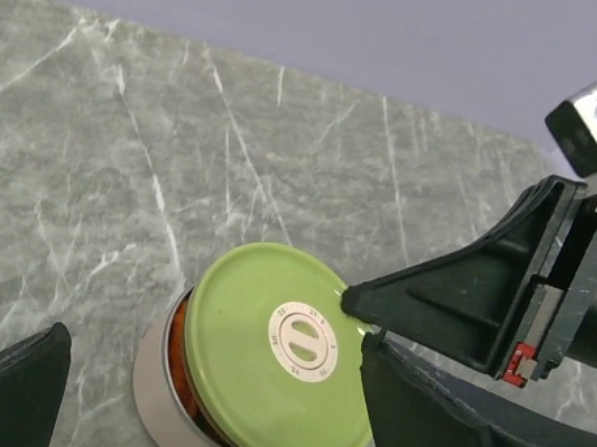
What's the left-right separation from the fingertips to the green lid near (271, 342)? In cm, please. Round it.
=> Right 2 cm.
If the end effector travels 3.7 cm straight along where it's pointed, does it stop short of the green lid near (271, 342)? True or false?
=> True.
